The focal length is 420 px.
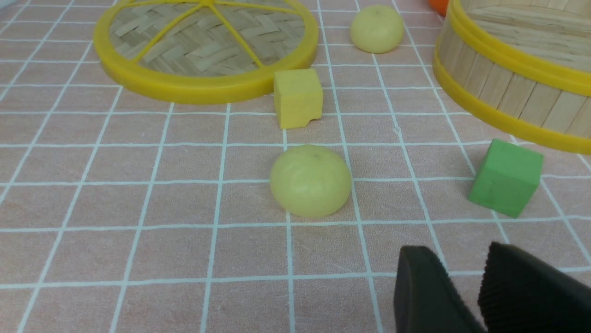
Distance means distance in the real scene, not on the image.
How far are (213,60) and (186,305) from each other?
22.2 centimetres

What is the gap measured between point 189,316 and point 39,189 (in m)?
0.145

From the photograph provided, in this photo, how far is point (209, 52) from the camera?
37.6 cm

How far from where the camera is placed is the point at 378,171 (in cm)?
31.8

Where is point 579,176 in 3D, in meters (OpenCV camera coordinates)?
(0.217, 0.004, 0.324)

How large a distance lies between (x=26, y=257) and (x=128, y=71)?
17.7 cm

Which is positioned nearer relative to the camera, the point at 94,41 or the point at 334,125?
the point at 334,125

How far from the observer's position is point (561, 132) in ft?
1.105

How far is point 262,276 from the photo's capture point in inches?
9.77

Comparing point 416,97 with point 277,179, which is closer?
point 277,179

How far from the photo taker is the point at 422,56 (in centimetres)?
43.7

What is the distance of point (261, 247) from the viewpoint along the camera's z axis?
0.862ft

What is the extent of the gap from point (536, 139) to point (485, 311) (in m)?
0.280

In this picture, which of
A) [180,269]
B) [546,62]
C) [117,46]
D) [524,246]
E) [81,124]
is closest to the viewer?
[180,269]

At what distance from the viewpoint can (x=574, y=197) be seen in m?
0.308

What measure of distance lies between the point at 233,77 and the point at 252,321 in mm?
211

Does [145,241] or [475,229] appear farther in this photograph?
[475,229]

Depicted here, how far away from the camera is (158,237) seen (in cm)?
26.3

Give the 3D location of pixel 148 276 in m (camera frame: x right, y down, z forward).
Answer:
(-0.087, 0.061, 0.244)

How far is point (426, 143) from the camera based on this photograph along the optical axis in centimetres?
34.3

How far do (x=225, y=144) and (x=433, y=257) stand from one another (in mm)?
245

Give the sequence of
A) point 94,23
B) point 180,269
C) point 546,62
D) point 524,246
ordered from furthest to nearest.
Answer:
point 94,23
point 546,62
point 524,246
point 180,269

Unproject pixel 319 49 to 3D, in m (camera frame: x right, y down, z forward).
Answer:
(0.022, -0.128, 0.438)
